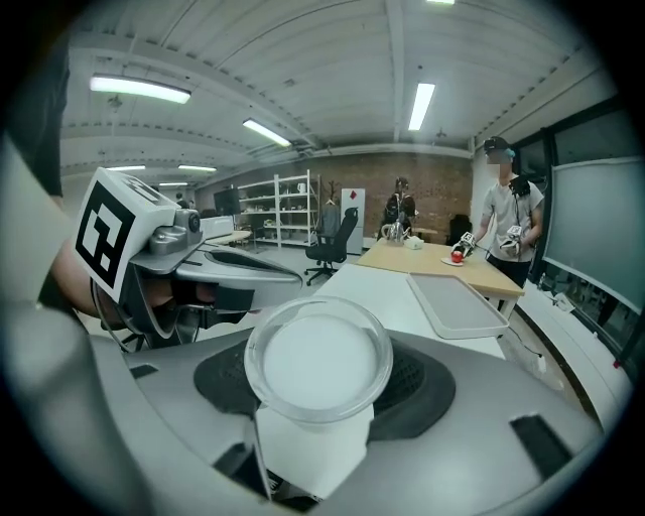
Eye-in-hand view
Between point 230,132 and point 249,159, the object deeper in the scene is point 249,159.
Between point 330,269 and point 286,144, the object deeper in the scene is point 286,144.
In this image, the depth of point 291,173 is roughly 415 cm.
